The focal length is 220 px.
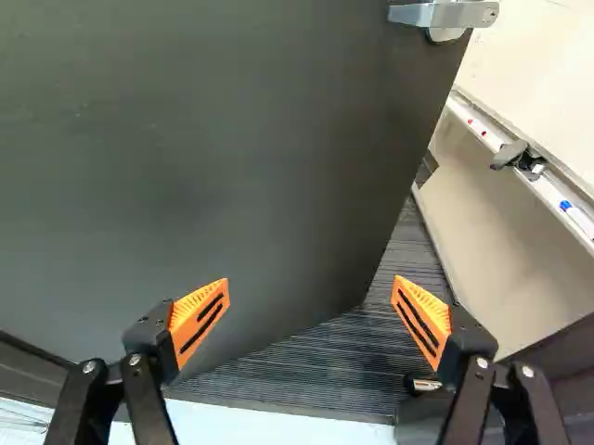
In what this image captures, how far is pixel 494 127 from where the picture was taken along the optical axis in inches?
31.29

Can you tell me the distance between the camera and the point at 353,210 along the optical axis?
54.8 cm

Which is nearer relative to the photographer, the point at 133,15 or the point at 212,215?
the point at 133,15

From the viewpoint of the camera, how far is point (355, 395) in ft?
2.637

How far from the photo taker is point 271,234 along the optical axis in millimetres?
494

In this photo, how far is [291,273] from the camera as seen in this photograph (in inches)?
24.69

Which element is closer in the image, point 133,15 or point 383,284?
point 133,15

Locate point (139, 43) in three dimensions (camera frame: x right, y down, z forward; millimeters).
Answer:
(-174, -199, 228)

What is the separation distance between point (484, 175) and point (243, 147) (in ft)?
3.709

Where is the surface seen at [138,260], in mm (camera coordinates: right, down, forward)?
(-308, 54, 407)

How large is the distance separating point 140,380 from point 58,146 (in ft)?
1.056

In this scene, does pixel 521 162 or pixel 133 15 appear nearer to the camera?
pixel 133 15

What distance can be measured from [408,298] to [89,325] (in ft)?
2.098

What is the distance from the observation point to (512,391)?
3.78 inches

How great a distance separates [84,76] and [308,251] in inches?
19.32

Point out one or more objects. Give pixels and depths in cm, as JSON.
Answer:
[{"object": "metal fitting", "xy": [445, 14], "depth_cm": 26.2}]

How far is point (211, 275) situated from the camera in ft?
1.666

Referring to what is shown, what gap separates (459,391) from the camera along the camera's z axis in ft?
0.296
